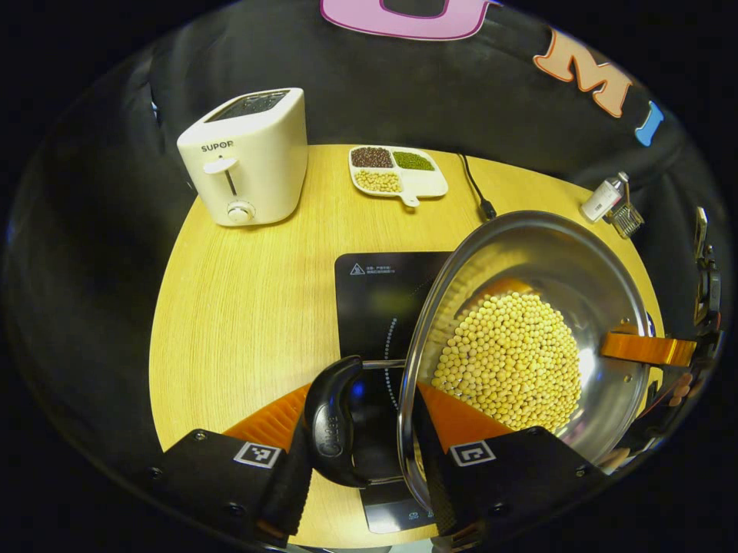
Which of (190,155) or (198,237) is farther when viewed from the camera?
(198,237)

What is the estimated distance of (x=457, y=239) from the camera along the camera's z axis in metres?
0.303

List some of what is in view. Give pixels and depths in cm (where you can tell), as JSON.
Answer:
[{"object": "black cord", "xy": [477, 192]}, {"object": "pot", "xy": [526, 346], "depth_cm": 17.1}, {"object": "counter", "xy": [242, 292], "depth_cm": 24.2}, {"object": "white toaster", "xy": [246, 157], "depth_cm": 19.8}, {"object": "cooktop", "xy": [384, 296], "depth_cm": 23.8}]

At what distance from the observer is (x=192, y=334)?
0.688ft

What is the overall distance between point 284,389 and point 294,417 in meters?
0.124

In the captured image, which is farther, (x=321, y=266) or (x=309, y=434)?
(x=321, y=266)

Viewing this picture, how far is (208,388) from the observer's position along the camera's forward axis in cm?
18.5

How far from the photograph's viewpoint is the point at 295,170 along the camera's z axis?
0.873ft

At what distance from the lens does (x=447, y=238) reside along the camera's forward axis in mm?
301

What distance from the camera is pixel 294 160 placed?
252 millimetres

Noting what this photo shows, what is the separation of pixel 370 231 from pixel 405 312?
12.5cm

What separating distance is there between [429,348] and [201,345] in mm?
225

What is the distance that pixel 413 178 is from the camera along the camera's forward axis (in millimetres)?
350

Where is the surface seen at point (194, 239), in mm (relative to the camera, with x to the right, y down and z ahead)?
(-233, -58, 264)

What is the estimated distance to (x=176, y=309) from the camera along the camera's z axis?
0.219m

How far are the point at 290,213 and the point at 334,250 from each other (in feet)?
0.271

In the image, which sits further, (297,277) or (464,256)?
(297,277)

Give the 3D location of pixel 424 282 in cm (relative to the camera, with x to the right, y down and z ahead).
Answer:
(5.8, 0.7, 25.0)
